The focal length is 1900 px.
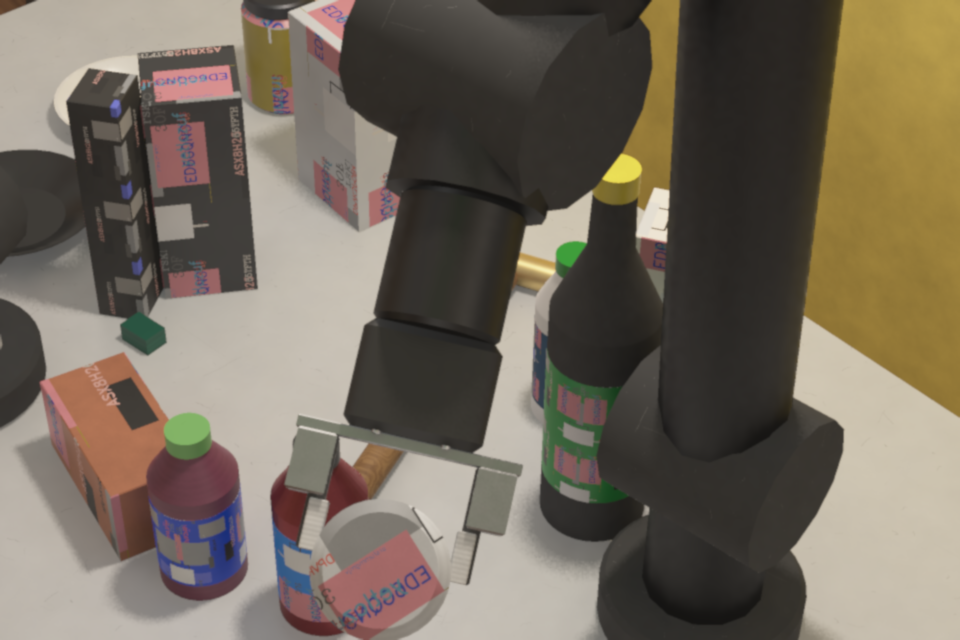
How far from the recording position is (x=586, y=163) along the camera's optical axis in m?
0.939

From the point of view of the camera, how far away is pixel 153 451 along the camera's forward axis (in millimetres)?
1314

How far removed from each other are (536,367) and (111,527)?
0.330 meters

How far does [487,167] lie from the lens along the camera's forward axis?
35.32 inches

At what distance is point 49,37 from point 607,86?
3.380ft

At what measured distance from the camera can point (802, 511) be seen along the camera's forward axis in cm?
118.9

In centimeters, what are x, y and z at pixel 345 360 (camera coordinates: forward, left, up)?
(148.3, 10.5, -3.2)

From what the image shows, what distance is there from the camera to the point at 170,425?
1235mm

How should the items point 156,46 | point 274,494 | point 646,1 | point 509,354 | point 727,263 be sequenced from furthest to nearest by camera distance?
point 156,46, point 509,354, point 274,494, point 727,263, point 646,1

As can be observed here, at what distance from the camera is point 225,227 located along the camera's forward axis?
1498 mm

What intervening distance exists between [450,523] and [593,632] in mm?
139

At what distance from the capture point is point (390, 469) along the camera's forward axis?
137.8 cm

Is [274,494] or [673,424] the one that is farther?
[274,494]

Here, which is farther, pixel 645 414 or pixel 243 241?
pixel 243 241

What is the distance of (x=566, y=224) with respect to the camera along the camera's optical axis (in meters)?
1.615

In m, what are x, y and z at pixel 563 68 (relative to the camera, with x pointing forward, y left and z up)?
(0.881, -0.039, 0.117)

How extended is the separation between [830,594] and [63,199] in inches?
28.97
